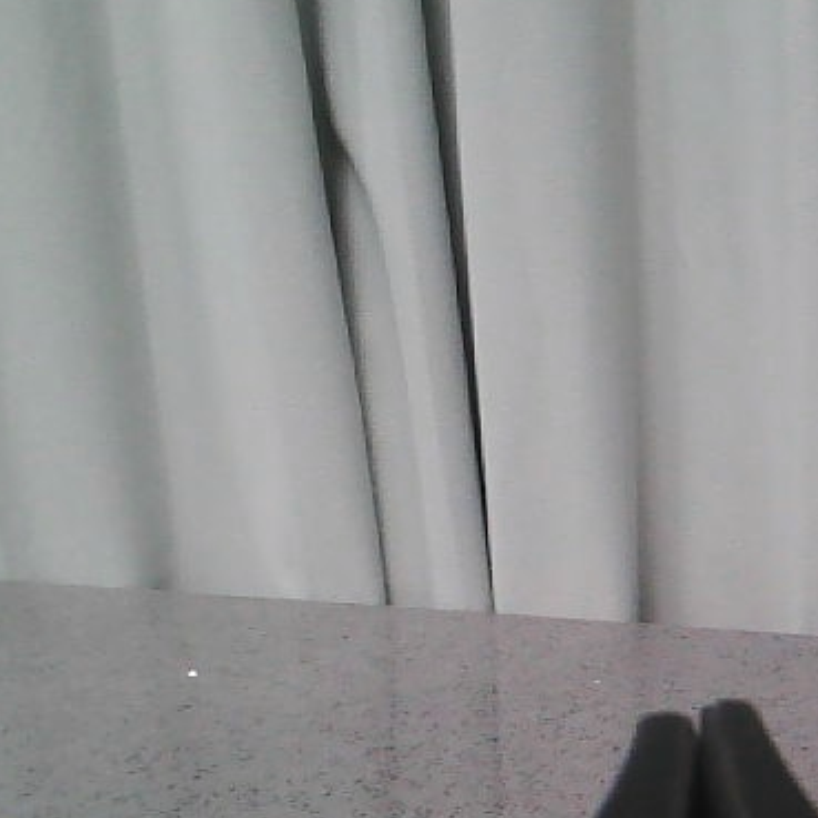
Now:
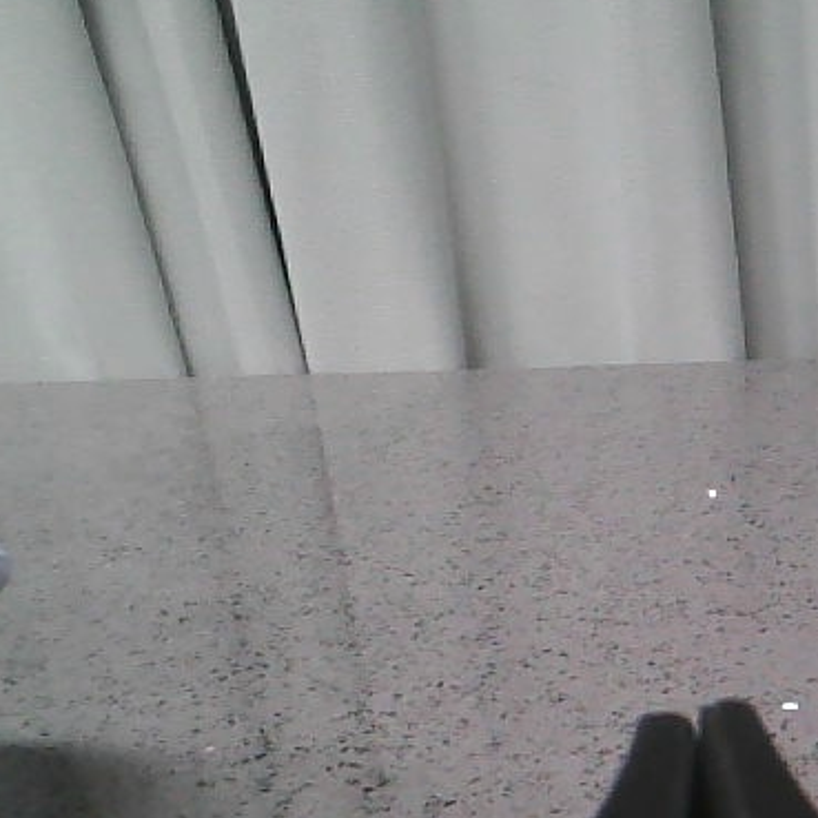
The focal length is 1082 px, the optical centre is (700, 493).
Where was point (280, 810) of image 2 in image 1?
out of view
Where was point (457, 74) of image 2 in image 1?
[660, 360]
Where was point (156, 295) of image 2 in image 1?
[369, 533]
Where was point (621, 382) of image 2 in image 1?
[787, 660]
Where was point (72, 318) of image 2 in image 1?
[293, 547]
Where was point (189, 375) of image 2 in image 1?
[388, 604]
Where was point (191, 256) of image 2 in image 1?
[405, 501]
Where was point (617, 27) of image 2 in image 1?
[811, 335]
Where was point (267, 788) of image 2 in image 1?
out of view
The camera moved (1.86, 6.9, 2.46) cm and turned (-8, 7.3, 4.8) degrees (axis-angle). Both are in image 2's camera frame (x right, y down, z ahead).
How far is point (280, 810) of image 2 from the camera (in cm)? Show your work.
Match in image 1: out of view, so can't triangulate
Depth ~ 26.6 cm
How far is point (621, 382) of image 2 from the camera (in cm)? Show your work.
Match in image 1: (787, 660)
Lens distortion: small
Corrected for the turn = (787, 660) rotated by (8, -7.3, -4.8) degrees = (656, 505)
Parallax in y = 505 - 382 = 123 px
Pixels from centre = 505 - 493 = 12 px
Depth = (focal length * move down - pixels from centre * move ahead) / parallax = (1082 * 6.9 - 12 * 2.46) / 123 = (7465.8 - 29.52) / 123 = 7436.28 / 123 = 60.5 cm
